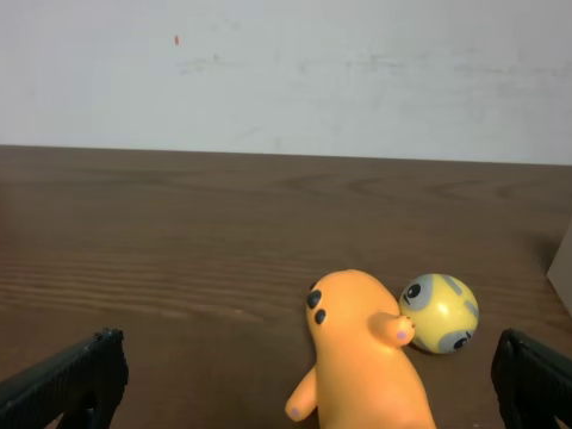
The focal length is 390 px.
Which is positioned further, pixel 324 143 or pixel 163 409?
pixel 324 143

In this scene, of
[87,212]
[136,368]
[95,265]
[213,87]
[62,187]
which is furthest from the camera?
[213,87]

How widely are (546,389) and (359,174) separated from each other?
49.0cm

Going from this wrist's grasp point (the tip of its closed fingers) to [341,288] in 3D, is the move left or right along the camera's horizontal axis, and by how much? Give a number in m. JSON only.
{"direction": "right", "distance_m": 0.035}

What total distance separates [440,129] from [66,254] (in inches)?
20.37

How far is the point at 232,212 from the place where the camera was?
1.526 feet

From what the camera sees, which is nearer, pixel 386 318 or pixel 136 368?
pixel 386 318

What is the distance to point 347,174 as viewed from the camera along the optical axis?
55.3cm

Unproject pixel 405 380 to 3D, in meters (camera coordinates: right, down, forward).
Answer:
(0.065, 0.090, 0.205)

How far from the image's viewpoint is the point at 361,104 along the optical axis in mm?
565

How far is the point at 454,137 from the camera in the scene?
1.910ft

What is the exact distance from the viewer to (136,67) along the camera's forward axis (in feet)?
1.835

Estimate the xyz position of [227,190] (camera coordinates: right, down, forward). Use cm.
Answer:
(-7.7, -3.2, 51.2)

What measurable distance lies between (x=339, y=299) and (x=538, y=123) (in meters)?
0.495

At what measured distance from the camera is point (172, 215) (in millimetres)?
459

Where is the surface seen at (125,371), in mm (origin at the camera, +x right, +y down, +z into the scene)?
(-41, 40, 100)

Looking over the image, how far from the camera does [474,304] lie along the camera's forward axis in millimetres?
282

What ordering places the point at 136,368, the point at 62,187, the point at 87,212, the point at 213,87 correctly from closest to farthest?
the point at 136,368 → the point at 87,212 → the point at 62,187 → the point at 213,87

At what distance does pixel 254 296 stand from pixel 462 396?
181 millimetres

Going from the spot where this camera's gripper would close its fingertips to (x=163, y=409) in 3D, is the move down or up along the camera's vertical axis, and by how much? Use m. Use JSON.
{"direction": "down", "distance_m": 0.094}

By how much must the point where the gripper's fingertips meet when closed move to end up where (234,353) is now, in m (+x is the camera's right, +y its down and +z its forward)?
(-0.042, 0.071, 0.199)

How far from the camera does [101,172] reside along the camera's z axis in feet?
1.817

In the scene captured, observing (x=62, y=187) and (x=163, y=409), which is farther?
(x=62, y=187)

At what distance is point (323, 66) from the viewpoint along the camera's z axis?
540 mm

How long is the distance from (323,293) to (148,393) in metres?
0.137

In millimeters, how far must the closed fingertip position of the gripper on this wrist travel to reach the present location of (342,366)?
139

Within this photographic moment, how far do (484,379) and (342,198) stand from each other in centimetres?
27.3
